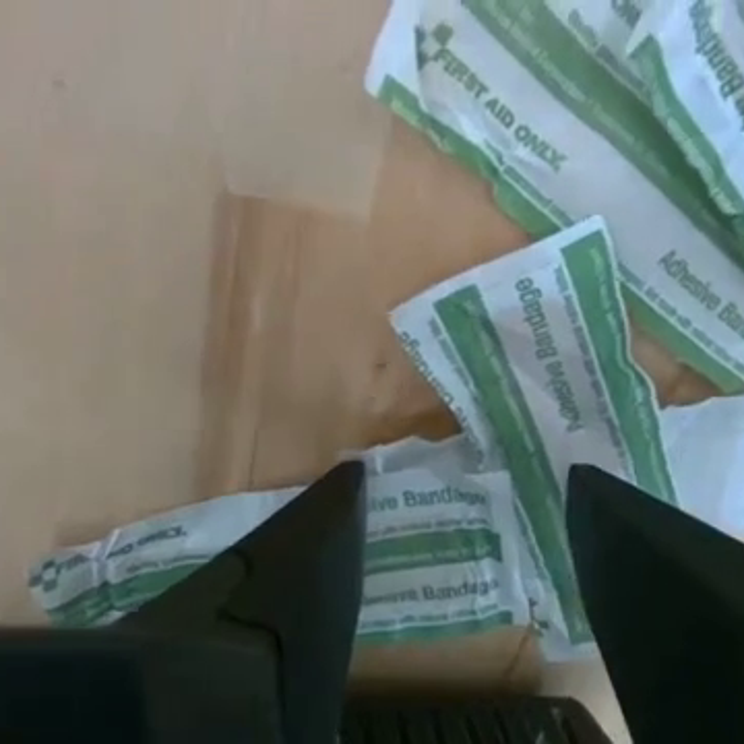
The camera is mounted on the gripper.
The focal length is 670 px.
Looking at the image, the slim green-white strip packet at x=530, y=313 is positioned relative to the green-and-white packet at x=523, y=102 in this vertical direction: down.
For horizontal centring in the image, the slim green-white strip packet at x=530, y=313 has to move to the left.
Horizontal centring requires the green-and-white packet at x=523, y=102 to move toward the left.
